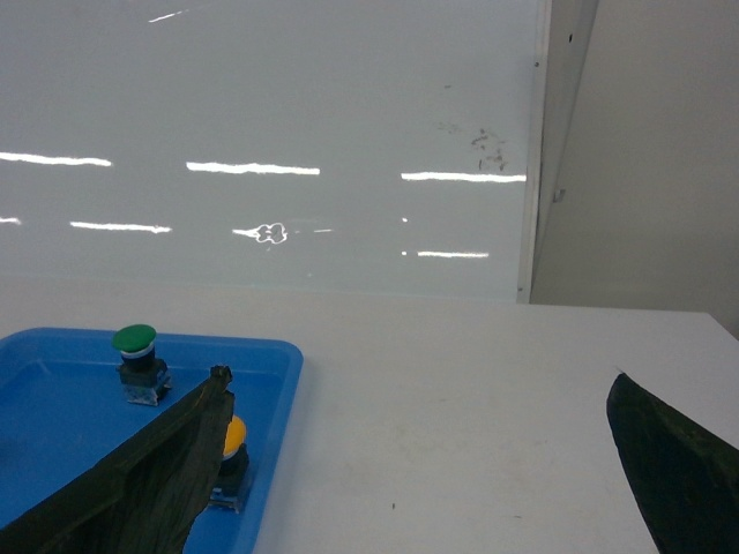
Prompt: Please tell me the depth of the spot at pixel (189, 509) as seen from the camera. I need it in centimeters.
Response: 8cm from the camera.

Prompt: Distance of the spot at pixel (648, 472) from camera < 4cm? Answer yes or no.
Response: no

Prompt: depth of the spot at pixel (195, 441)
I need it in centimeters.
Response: The camera is 8cm from the spot at pixel (195, 441).

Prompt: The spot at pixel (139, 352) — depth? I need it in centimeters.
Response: About 42cm from the camera.

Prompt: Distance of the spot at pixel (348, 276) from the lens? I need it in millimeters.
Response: Somewhere near 666mm.

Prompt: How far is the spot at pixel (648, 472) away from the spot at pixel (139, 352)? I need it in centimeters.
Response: ~43cm

